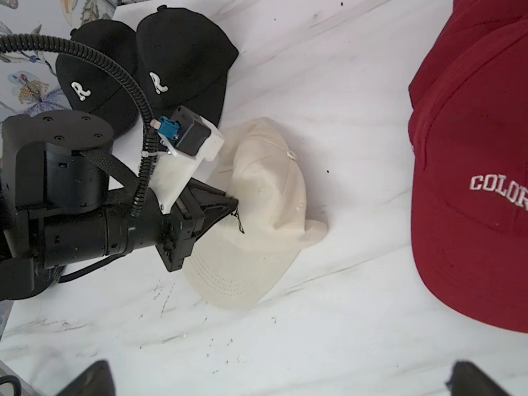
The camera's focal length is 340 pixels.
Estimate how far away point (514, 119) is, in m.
0.237
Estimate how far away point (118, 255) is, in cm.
33.1
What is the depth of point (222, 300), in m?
0.451
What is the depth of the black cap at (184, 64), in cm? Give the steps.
Physical size ~ 13.6 cm
Endpoints: (137, 59), (228, 69)
Apparent size = sqrt((228 - 137)**2 + (69 - 59)**2) = 92 px
Depth = focal length * physical size / apparent size = 340 * 13.6 / 92 = 50.3 cm
